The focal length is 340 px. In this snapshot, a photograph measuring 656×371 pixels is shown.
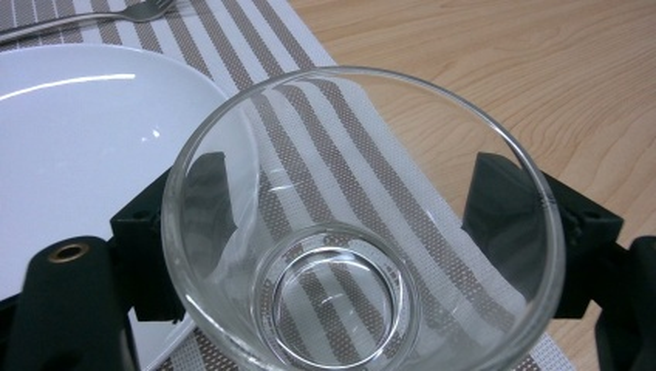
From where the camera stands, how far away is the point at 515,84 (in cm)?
24.6

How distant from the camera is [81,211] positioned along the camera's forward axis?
164mm

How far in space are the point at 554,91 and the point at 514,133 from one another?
0.062m

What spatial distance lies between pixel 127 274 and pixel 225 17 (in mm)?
238

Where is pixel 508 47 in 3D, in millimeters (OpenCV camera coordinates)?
(145, -112, 269)

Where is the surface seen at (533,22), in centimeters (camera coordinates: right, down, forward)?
(18.0, -14.4, 29.2)

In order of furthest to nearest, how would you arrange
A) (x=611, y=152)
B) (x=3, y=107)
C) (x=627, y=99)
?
(x=627, y=99)
(x=611, y=152)
(x=3, y=107)

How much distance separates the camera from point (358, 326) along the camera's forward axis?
134 mm

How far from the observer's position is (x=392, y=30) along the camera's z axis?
0.267 m

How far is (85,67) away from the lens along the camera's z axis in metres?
0.200

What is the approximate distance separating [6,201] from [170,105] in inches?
3.58

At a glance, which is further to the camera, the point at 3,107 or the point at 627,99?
the point at 627,99

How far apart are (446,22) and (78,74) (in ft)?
0.889

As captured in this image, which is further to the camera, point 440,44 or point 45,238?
point 440,44

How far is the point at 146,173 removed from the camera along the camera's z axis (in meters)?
0.177

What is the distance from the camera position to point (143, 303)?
0.077 meters

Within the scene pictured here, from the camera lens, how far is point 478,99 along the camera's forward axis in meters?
0.234
